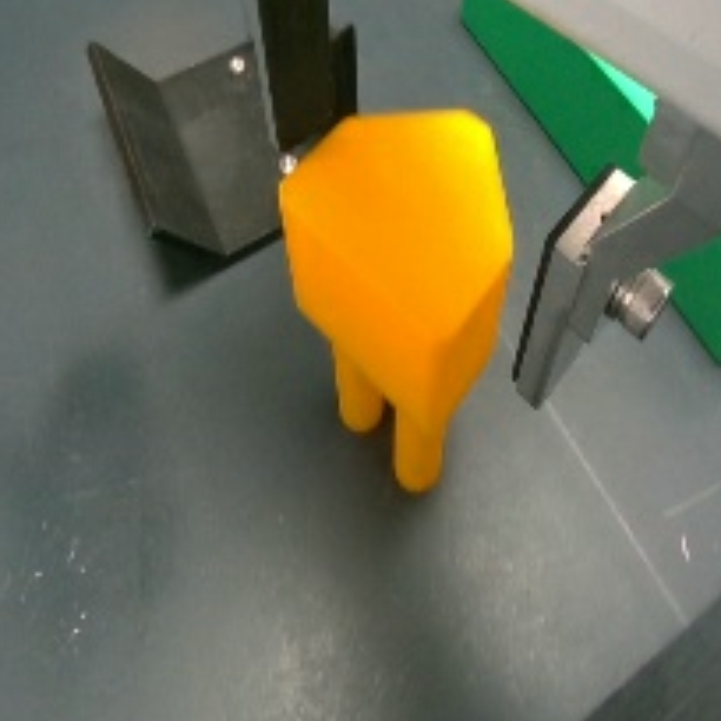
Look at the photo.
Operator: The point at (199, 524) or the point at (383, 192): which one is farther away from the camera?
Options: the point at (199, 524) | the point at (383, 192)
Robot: the point at (199, 524)
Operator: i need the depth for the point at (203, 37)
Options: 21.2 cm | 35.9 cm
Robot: 35.9 cm
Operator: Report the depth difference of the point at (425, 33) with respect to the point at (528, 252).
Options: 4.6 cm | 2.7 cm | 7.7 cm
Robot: 7.7 cm
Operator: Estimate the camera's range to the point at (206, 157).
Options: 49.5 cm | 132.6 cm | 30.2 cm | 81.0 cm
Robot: 30.2 cm
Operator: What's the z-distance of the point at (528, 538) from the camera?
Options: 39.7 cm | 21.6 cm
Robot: 21.6 cm
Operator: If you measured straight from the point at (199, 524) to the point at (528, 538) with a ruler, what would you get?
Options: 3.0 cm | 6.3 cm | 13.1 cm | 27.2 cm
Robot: 13.1 cm
